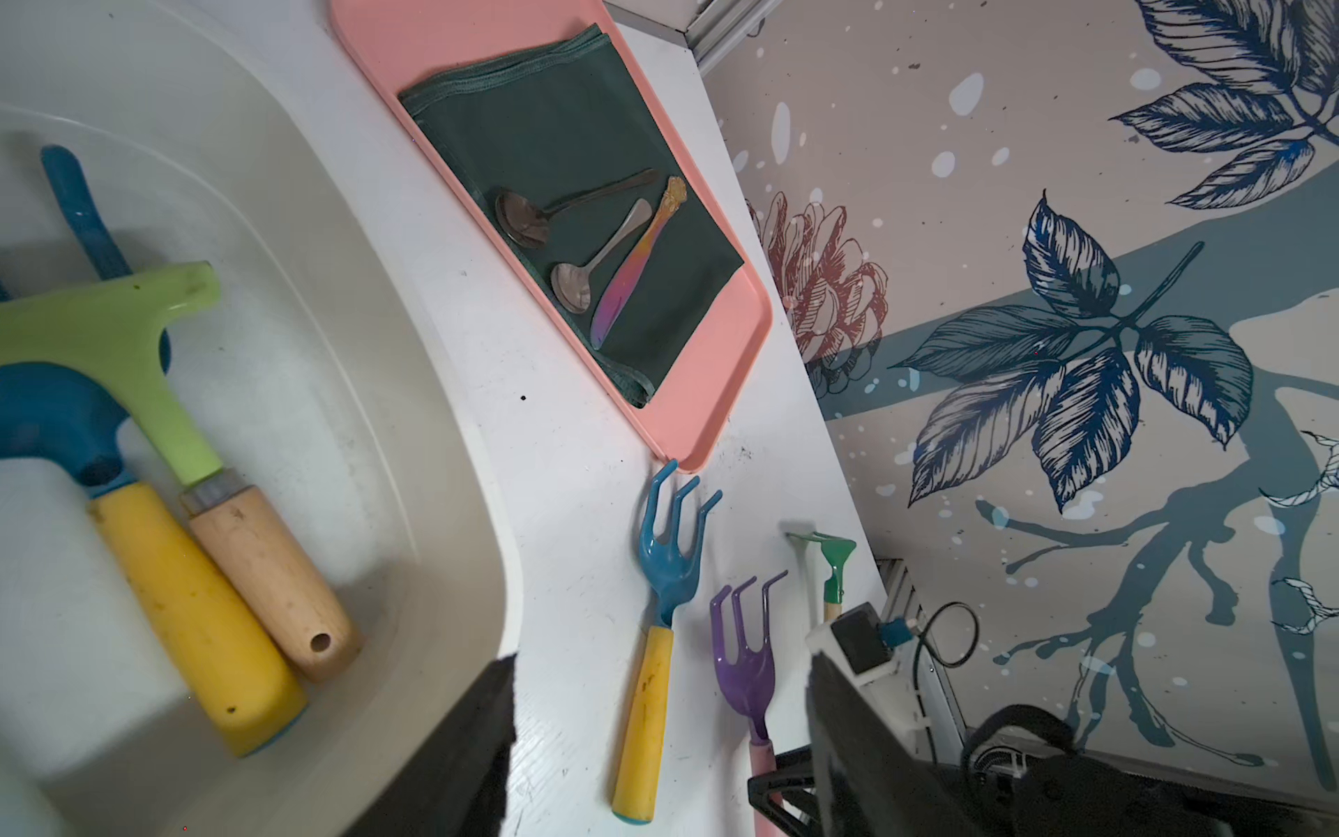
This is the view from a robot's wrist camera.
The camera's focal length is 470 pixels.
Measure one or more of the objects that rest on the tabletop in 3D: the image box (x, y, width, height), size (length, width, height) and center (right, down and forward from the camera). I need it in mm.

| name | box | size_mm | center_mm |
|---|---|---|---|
| blue fork yellow handle | [612, 625, 62, 199] | [99, 21, 23] | [-17, 181, 309] |

